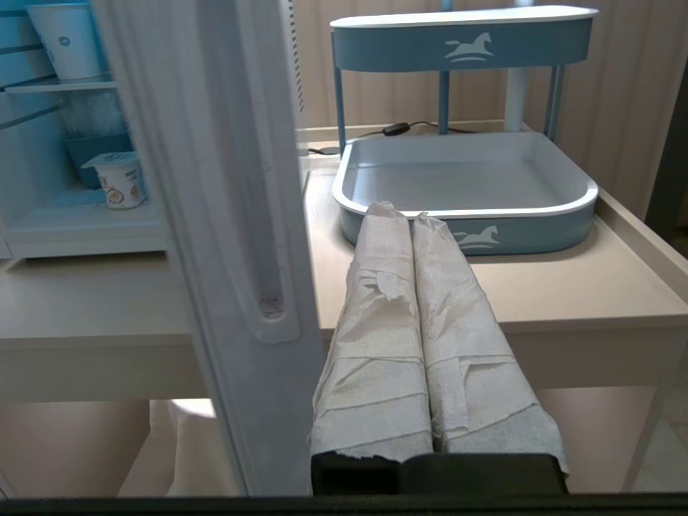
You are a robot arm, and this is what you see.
In this photo, of pixel 101,210 and pixel 14,321, the more distant one is pixel 101,210.
Seen from the camera, pixel 646,58 lies at a depth of 93.5 cm.
Looking through the camera, pixel 546,145 is about 76.1 cm away.
Pixel 379,133 sits 100.2 cm from the camera.
The z-distance from the camera to pixel 174,379 is 51.3 cm.
The camera's distance to pixel 40,125 comes out to 64.0 cm.
